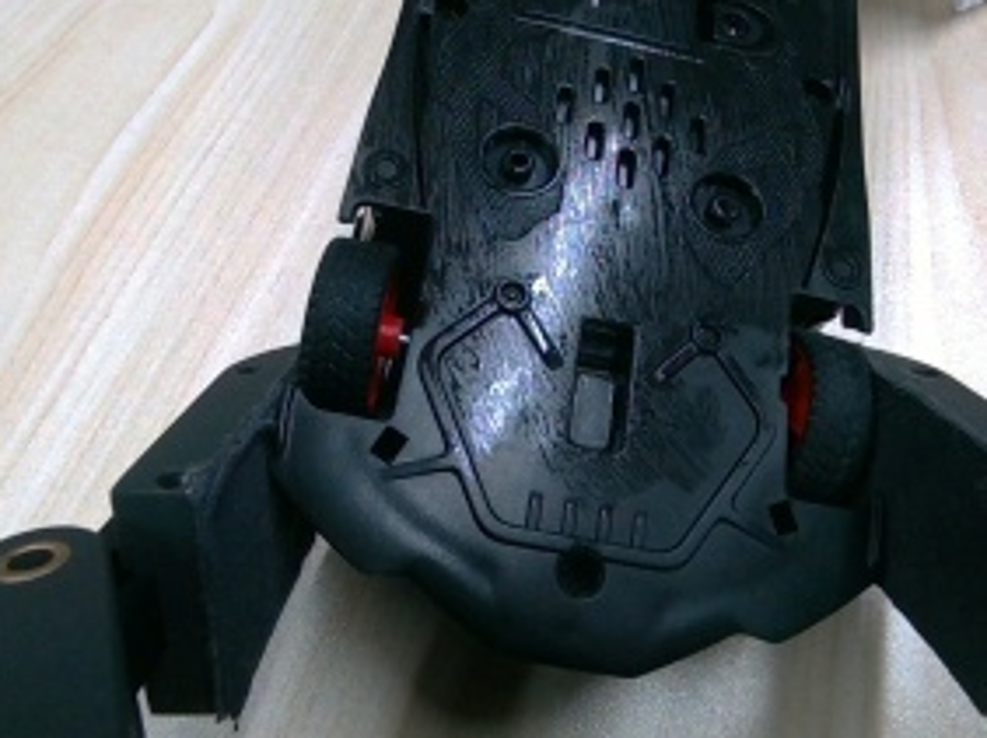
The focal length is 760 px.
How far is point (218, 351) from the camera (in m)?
0.12
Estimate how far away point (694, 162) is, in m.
0.09
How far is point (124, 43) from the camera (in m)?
0.16
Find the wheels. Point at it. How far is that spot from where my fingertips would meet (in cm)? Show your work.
Where the fingertips would meet: at (572, 393), depth ≈ 11.4 cm
Wheels: at (831, 417), depth ≈ 7.9 cm
Ahead = object depth − fingertip depth = 7.9 − 11.4 = -3.5 cm
Right of the fingertips ≈ 2.4 cm
Down from the fingertips ≈ 0.0 cm
Straight-line distance = √(ahead² + right² + down²) = √((-3.5)² + 2.4² + 0.0²) = 4.2 cm
